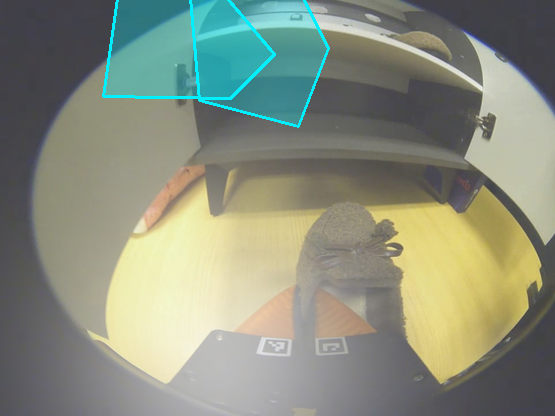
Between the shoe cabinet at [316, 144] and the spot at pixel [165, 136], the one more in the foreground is the spot at pixel [165, 136].
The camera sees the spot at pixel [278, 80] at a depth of 0.330 metres.
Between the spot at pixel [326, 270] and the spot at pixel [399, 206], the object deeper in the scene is the spot at pixel [399, 206].
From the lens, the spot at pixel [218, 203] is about 0.283 metres away.
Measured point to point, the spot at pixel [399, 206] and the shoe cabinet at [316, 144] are 0.202 metres apart.
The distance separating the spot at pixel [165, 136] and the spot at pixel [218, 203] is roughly 0.166 metres.
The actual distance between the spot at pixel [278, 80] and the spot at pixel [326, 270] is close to 0.439 metres.
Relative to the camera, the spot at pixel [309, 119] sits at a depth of 0.303 metres.
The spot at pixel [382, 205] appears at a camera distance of 0.282 metres.
